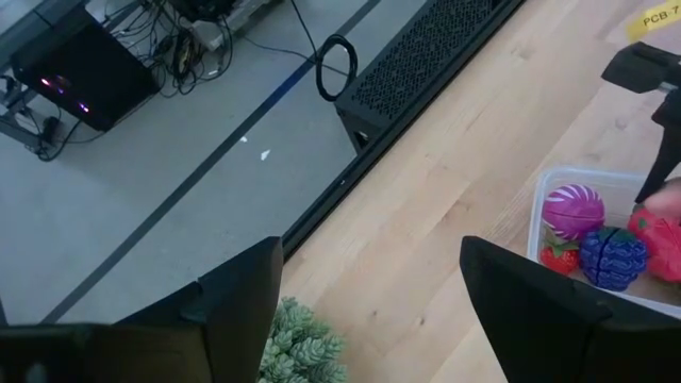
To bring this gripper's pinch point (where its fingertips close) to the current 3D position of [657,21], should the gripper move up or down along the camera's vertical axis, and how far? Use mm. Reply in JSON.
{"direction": "up", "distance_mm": 137}

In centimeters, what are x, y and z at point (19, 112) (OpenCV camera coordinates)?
(-199.8, -51.0, 210.7)

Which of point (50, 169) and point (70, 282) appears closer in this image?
point (70, 282)

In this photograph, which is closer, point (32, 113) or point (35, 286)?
point (35, 286)

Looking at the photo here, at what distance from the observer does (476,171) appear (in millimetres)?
418

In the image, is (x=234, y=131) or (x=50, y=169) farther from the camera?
(x=50, y=169)

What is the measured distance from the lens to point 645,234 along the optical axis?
0.998ft

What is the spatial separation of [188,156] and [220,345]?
1.94 meters

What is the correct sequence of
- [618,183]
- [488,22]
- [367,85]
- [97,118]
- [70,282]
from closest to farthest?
[618,183] → [488,22] → [367,85] → [70,282] → [97,118]

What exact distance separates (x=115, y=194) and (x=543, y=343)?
2.19m

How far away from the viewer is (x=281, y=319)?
0.30 m

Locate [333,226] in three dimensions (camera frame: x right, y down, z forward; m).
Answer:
(-0.012, 0.040, 0.439)

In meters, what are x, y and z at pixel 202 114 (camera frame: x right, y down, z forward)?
(-0.791, -0.454, 1.934)

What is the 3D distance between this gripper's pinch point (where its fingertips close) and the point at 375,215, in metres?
0.32

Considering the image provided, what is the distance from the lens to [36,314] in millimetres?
1642

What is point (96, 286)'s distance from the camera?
5.282 feet

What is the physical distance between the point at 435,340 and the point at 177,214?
159.6 cm

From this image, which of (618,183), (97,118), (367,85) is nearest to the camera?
(618,183)

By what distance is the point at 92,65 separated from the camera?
1.88 m

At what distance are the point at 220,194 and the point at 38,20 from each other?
1296mm

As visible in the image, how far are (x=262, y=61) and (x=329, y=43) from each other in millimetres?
678

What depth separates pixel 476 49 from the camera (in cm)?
49.3

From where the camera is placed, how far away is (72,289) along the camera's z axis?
164.6 centimetres

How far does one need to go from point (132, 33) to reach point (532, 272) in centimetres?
282.3

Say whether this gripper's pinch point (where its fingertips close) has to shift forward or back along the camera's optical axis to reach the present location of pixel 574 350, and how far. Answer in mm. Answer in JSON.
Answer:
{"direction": "back", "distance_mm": 48}

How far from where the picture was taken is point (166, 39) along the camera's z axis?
2.22 m

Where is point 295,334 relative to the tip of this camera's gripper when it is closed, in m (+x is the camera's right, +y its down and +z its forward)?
(-0.051, 0.100, 0.183)
